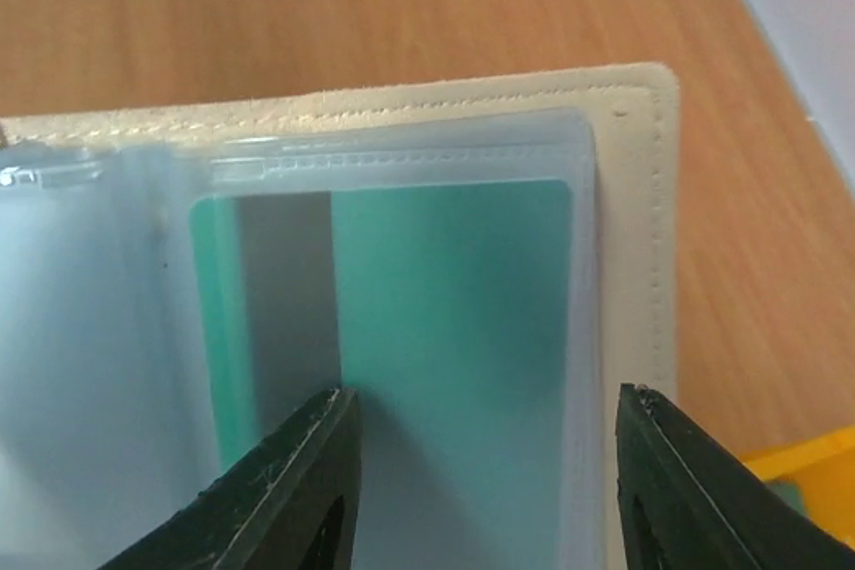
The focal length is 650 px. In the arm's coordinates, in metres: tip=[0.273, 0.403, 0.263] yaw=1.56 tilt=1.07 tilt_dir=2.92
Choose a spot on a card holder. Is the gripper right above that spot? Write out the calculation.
Card holder: at (196, 289)
Spot straight below the gripper: (488, 424)
Error right in the picture ~ -0.044 m
Error up in the picture ~ 0.016 m
Picture right, in the arm's axes = (cos(yaw), sin(yaw)) = (cos(1.56), sin(1.56)) = (0.011, 1.000)
Picture up, in the arm's axes = (-sin(yaw), cos(yaw)) = (-1.000, 0.011)
Move = error right * picture right + error up * picture up = -0.044 * (0.011, 1.000) + 0.016 * (-1.000, 0.011) = (-0.016, -0.044) m
New position = tip + move = (0.273, 0.403) + (-0.016, -0.044) = (0.257, 0.359) m
Length of the move = sqrt((-0.016)**2 + (-0.044)**2) = 0.047 m
Lined up (within 0.02 m)? 0.047 >= 0.02, so no
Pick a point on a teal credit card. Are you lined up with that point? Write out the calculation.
Teal credit card: at (420, 298)
Spot straight below the gripper: (488, 424)
Error right in the picture ~ -0.014 m
Error up in the picture ~ 0.015 m
Picture right, in the arm's axes = (cos(yaw), sin(yaw)) = (cos(1.56), sin(1.56)) = (0.011, 1.000)
Picture up, in the arm's axes = (-sin(yaw), cos(yaw)) = (-1.000, 0.011)
Move = error right * picture right + error up * picture up = -0.014 * (0.011, 1.000) + 0.015 * (-1.000, 0.011) = (-0.015, -0.014) m
New position = tip + move = (0.273, 0.403) + (-0.015, -0.014) = (0.258, 0.389) m
Length of the move = sqrt((-0.015)**2 + (-0.014)**2) = 0.021 m
Lined up (within 0.02 m)? 0.021 >= 0.02, so no
